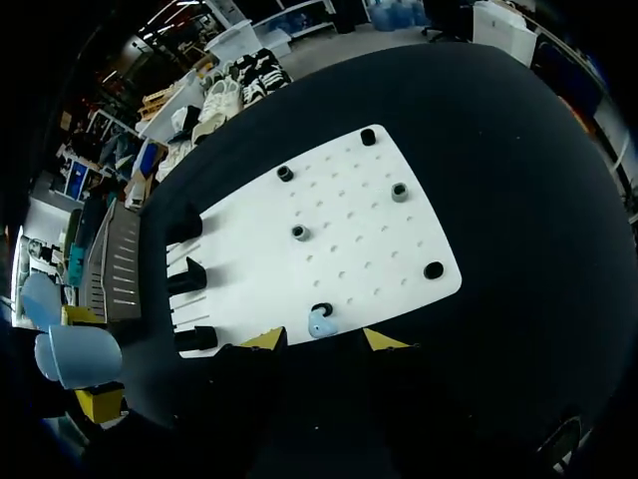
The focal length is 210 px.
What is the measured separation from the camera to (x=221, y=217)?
0.202 m

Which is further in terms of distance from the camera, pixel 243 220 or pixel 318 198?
pixel 243 220

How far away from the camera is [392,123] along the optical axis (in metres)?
0.171

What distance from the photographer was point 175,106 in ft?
2.081

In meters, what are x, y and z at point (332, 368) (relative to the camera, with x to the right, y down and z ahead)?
(0.007, 0.091, 0.144)

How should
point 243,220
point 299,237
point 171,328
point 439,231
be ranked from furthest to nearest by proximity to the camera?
point 171,328 > point 243,220 > point 299,237 > point 439,231

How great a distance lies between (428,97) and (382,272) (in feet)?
0.654

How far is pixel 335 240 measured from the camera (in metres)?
0.156

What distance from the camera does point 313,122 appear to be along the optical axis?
202 mm

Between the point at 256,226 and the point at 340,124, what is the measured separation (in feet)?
0.439

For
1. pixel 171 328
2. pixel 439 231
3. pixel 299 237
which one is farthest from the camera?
pixel 171 328

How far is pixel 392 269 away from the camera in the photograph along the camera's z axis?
0.456 ft

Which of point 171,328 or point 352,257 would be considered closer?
point 352,257

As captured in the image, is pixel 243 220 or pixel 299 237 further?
pixel 243 220

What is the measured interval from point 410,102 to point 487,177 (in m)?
0.114

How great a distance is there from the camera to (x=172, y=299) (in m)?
0.209

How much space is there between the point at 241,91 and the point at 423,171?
850 mm

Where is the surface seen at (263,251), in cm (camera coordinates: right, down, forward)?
(-5.1, 0.1, 17.5)

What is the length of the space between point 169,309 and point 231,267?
141 mm

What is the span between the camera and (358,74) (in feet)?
0.665

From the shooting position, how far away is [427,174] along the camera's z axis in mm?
150

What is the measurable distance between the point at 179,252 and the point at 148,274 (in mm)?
127

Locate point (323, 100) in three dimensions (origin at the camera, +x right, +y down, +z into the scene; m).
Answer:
(0.000, -0.181, 0.207)
